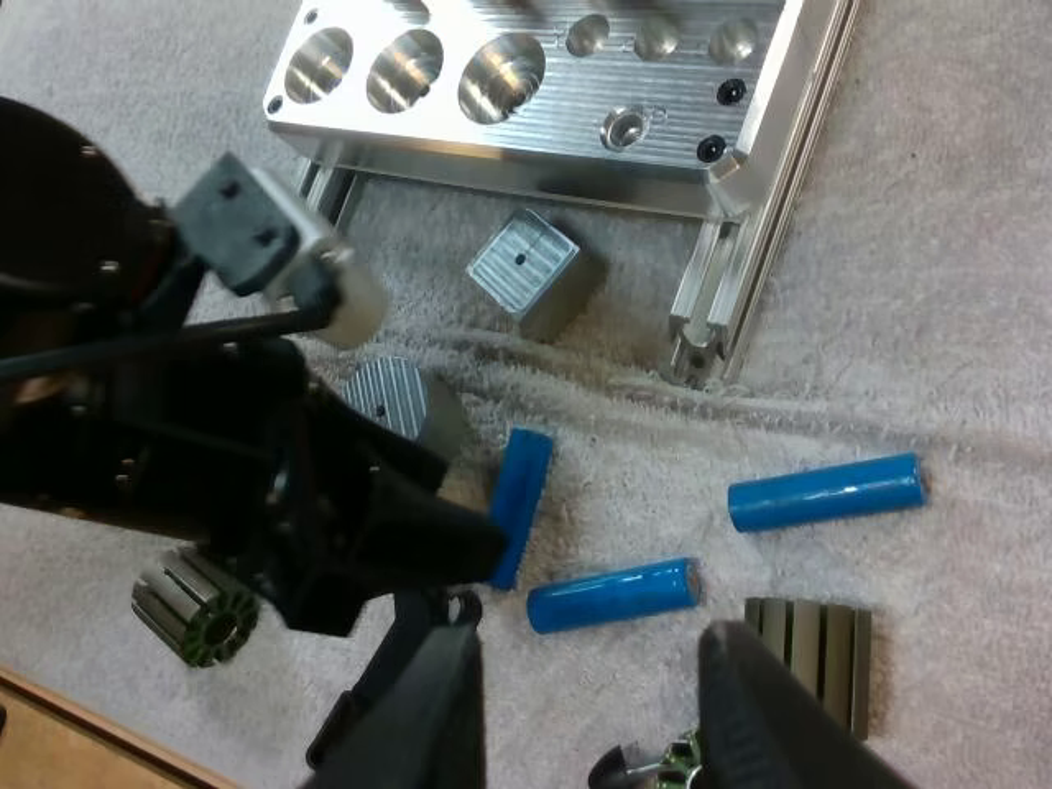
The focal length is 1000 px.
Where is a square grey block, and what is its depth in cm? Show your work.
Location: (535, 272)
Edge pixels: (493, 238), (576, 314)
Size in the image = √((576 − 493)² + (314 − 238)²) = 113 px
True size ≈ 4.7 cm
Depth = focal length × true size ÷ size in the image = 1000 × 4.7 ÷ 113 = 41.6 cm
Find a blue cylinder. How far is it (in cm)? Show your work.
Location: (875, 485)
Edge pixels: (731, 511), (920, 478)
Size in the image = √((920 − 731)² + (511 − 478)²) = 192 px
True size ≈ 6.4 cm
Depth = focal length × true size ÷ size in the image = 1000 × 6.4 ÷ 192 = 33.3 cm
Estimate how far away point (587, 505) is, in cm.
40.0
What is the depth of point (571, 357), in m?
0.421
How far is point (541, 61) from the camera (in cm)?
40.3
